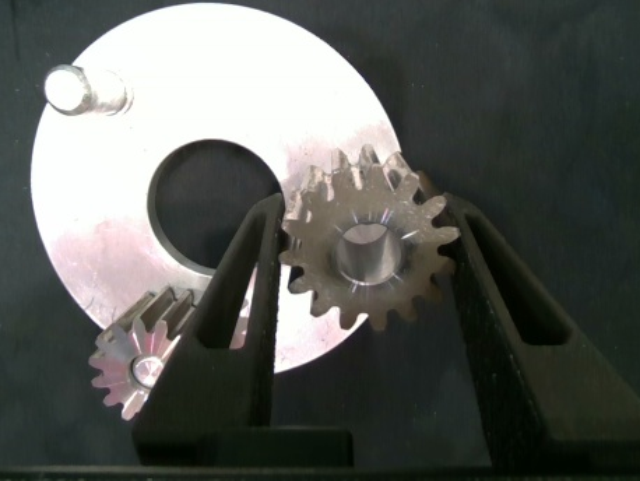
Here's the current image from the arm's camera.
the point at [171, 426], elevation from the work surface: 11.2 centimetres
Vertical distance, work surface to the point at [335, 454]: 11.6 centimetres
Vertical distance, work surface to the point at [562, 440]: 11.1 centimetres
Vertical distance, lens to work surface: 16.5 centimetres
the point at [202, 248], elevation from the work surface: 0.0 centimetres
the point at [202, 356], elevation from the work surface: 10.1 centimetres
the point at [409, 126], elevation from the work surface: 0.0 centimetres
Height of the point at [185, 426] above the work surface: 11.2 centimetres
